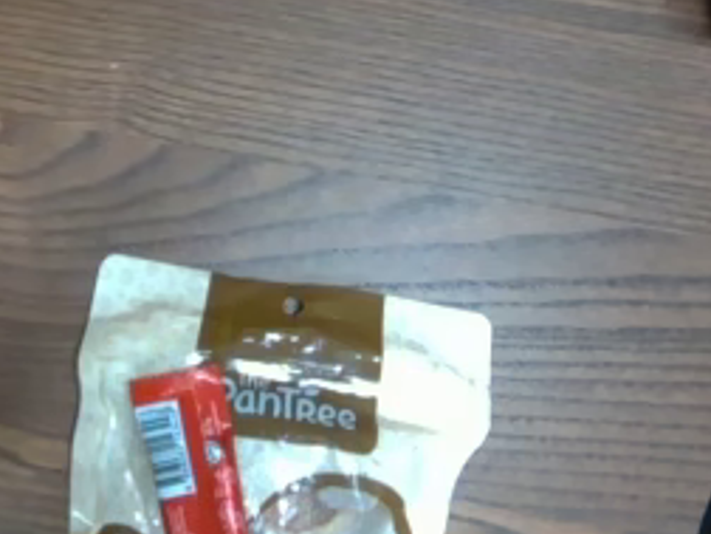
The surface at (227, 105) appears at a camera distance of 0.373 meters.
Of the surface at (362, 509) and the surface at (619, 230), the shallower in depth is the surface at (362, 509).
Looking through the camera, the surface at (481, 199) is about 0.387 meters away.
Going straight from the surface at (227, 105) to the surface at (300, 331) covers 0.098 meters.
